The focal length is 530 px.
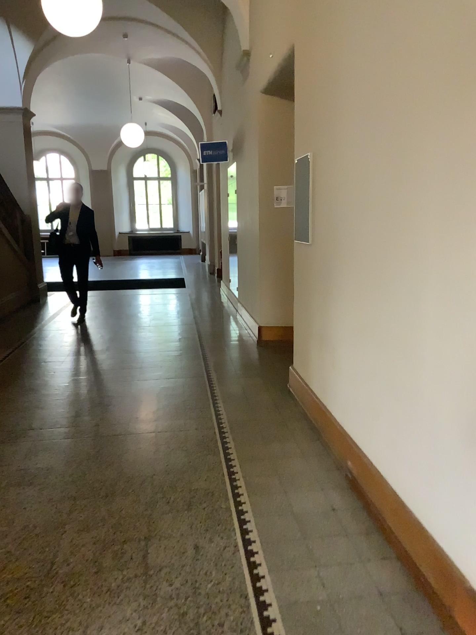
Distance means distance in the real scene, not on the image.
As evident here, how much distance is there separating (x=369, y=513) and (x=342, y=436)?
0.60 metres

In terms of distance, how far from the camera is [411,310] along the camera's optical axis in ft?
6.95

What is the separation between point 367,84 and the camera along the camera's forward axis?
2.47 meters

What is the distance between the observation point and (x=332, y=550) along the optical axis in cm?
227

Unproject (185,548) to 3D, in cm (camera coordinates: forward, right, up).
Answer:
(230, -22, -104)

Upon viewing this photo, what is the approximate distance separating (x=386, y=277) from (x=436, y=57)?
91 cm

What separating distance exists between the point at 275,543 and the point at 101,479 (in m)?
1.10

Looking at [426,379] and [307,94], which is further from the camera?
[307,94]

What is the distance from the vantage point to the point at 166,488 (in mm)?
2811

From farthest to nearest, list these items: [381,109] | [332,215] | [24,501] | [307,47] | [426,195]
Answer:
[307,47] → [332,215] → [24,501] → [381,109] → [426,195]

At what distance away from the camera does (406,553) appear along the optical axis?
2.16 metres

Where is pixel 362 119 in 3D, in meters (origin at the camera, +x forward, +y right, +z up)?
(2.56, 0.61, 0.93)

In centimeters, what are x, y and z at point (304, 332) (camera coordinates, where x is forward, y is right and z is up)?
(388, 50, -16)

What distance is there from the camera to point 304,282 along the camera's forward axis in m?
3.83

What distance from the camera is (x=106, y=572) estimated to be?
7.06 feet

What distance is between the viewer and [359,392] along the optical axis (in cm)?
280

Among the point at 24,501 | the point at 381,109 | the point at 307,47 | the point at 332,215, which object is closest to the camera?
the point at 381,109

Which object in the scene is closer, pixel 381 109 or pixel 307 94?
pixel 381 109

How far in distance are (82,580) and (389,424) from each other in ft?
4.79

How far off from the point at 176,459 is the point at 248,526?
827 millimetres

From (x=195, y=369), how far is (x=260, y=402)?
1044 mm

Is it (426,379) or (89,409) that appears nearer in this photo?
(426,379)

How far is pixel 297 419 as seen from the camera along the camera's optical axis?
12.4 ft
